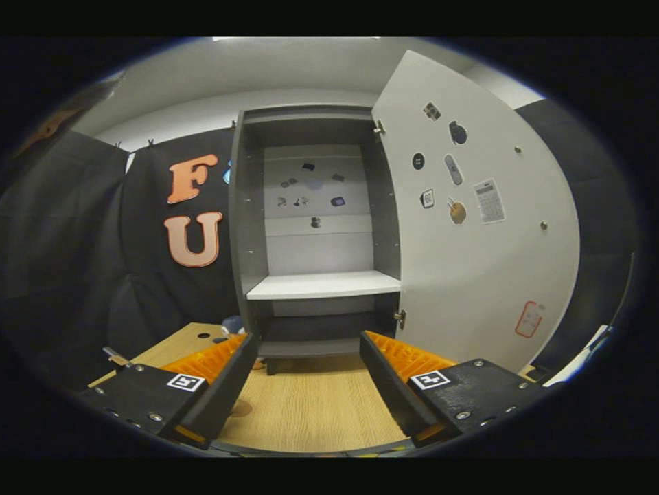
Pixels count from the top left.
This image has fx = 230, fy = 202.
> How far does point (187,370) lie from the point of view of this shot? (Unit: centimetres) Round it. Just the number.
7
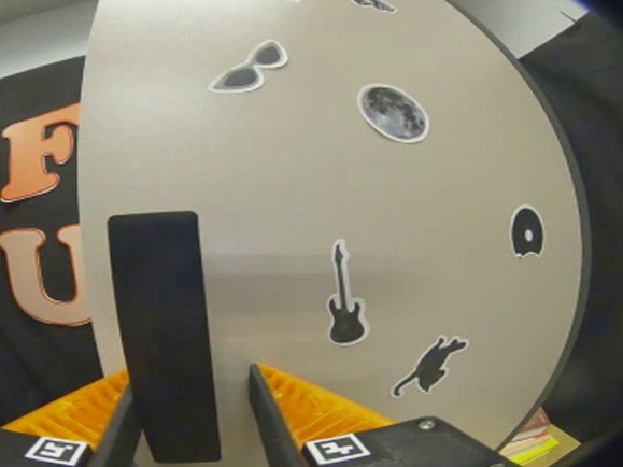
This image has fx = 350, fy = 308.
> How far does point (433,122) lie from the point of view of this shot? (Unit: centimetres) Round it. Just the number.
18
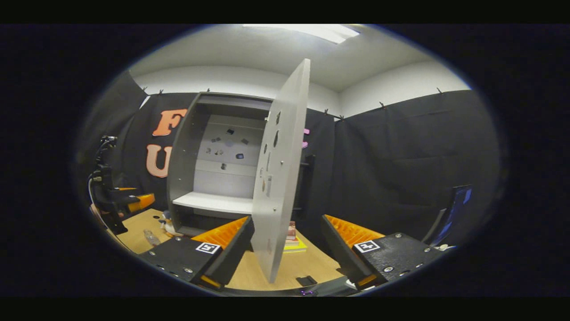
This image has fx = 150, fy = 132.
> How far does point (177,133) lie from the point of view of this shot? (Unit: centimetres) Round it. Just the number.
45
